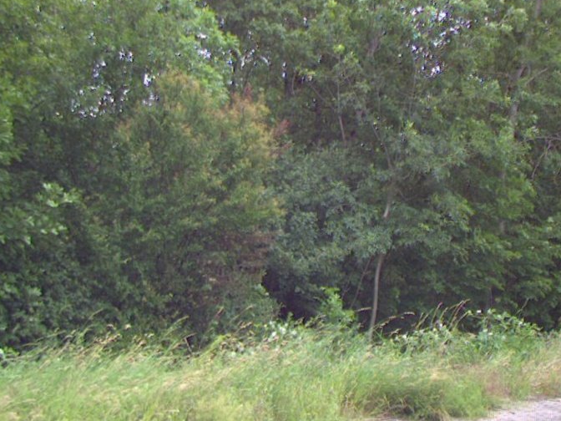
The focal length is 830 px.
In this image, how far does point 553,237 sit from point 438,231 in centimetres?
619

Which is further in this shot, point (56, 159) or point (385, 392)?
point (56, 159)

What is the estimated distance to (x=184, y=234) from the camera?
39.0ft

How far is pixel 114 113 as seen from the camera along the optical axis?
12100 mm

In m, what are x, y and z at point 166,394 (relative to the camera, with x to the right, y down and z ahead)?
(-0.92, 1.42, 6.55)

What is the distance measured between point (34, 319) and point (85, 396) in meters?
5.44

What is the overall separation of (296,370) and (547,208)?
1431cm

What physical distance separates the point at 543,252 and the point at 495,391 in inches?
439

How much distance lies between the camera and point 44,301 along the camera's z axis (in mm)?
11324

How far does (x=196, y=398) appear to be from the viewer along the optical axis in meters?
6.82

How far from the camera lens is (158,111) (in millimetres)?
11612

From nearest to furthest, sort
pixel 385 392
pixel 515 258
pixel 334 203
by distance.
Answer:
pixel 385 392
pixel 334 203
pixel 515 258

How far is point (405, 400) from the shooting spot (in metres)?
8.49

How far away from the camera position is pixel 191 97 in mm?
11818

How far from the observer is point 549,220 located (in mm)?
20240

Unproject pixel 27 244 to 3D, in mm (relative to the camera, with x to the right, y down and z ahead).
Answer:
(-3607, 457, 11514)

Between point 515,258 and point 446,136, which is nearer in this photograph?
point 446,136

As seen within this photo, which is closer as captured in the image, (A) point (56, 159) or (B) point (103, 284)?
(B) point (103, 284)

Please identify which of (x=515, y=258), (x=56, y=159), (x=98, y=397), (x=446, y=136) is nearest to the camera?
(x=98, y=397)

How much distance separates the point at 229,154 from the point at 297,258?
14.8 feet

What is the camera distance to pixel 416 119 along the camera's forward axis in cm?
1784

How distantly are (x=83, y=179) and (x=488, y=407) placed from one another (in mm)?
6417

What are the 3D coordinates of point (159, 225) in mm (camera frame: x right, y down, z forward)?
(-1751, 212, 11802)
